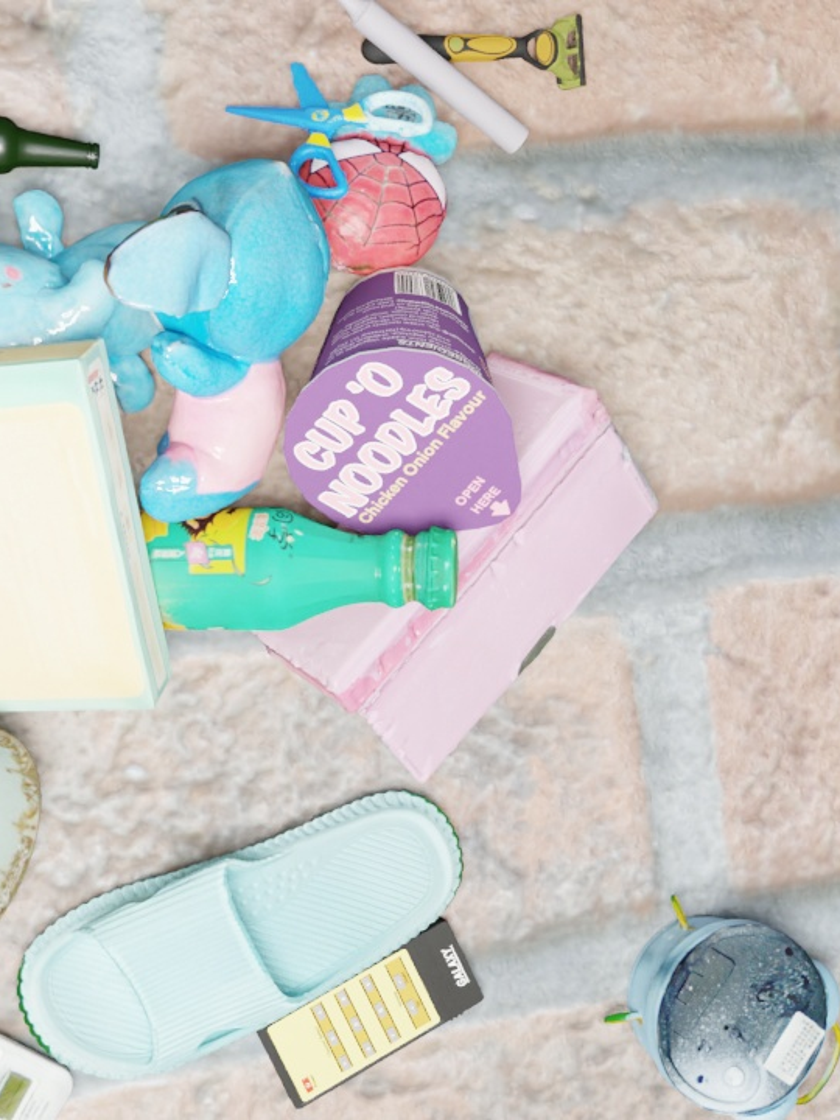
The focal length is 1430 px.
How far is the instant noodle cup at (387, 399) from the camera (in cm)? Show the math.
Edges: (404, 267), (406, 531)
Real size parallel to the image plane ≈ 14.8 cm
Size in pixels = sqrt((406 - 404)^2 + (531 - 267)^2) = 264 px
Distance = focal length * real size / size in pixels = 1430 * 14.8 / 264 = 80.2 cm
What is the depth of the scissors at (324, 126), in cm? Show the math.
Edges: (226, 110), (434, 109)
Real size parallel to the image plane ≈ 12.0 cm
Size in pixels = sqrt((434 - 226)^2 + (110 - 109)^2) = 208 px
Distance = focal length * real size / size in pixels = 1430 * 12.0 / 208 = 82.5 cm
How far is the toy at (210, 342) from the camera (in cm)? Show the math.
Edges: (196, 177), (242, 496)
Real size parallel to the image plane ≈ 16.9 cm
Size in pixels = sqrt((242 - 196)^2 + (496 - 177)^2) = 322 px
Distance = focal length * real size / size in pixels = 1430 * 16.9 / 322 = 75.1 cm
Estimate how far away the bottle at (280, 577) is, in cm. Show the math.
Edges: (151, 569), (458, 569)
Real size parallel to the image plane ≈ 16.8 cm
Size in pixels = 458 - 151 = 307 px
Distance = focal length * real size / size in pixels = 1430 * 16.8 / 307 = 78.3 cm
